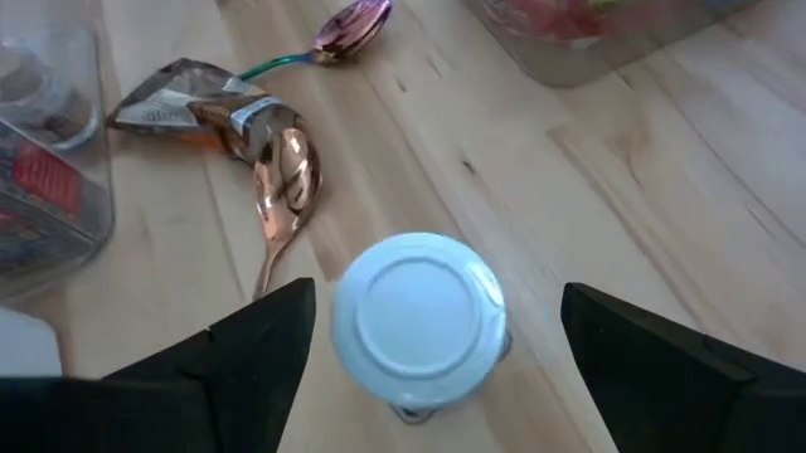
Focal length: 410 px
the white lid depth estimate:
0.107 m.
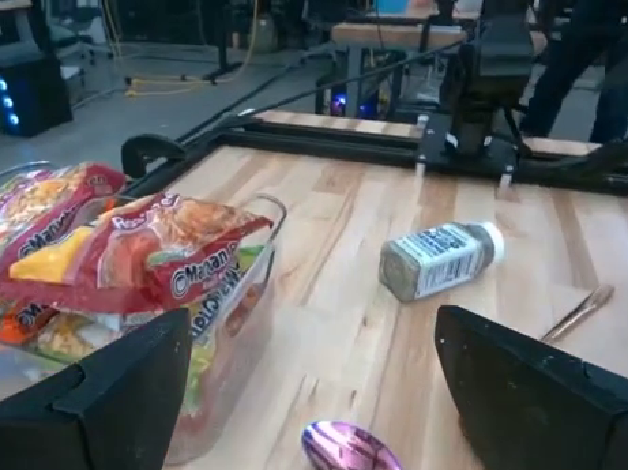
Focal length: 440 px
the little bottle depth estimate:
0.370 m.
